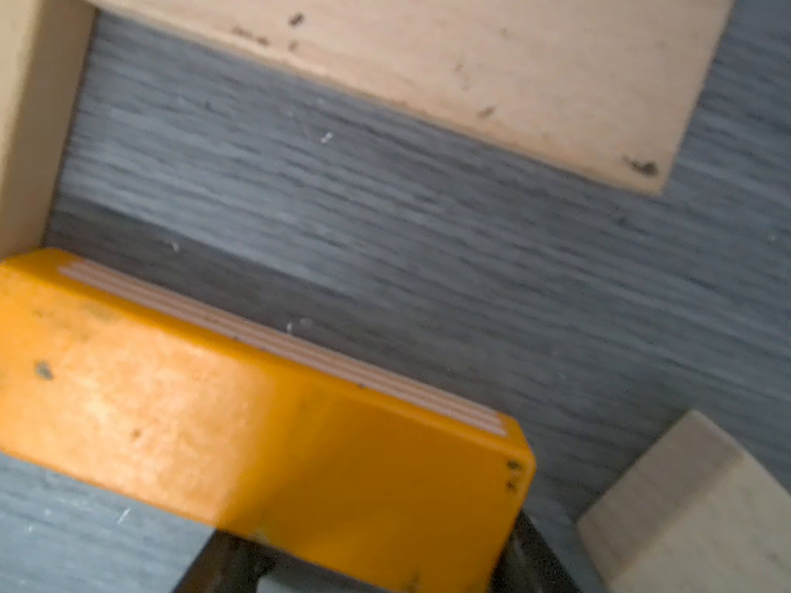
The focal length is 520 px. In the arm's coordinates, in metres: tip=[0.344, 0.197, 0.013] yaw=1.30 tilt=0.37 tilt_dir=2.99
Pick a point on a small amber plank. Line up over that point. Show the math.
Small amber plank: pixel (138, 391)
Spot straight below the gripper: (390, 528)
Offset right in the image ≈ -0.038 m
Offset up in the image ≈ 0.030 m
Image right, in the arm's axes = (cos(yaw), sin(yaw)) = (cos(1.30), sin(1.30)) = (0.267, 0.964)
Image up, in the arm's axes = (-sin(yaw), cos(yaw)) = (-0.964, 0.267)
Move = offset right · image right + offset up · image up = -0.038 · (0.267, 0.964) + 0.030 · (-0.964, 0.267) = (-0.039, -0.029) m
Goal = tip + move = (0.344, 0.197) + (-0.039, -0.029) = (0.305, 0.168) m
Length of the move = √((-0.039)² + (-0.029)²) = 0.049 m
Lined up before the move (within 0.02 m)? 0.049 ≥ 0.02, so no
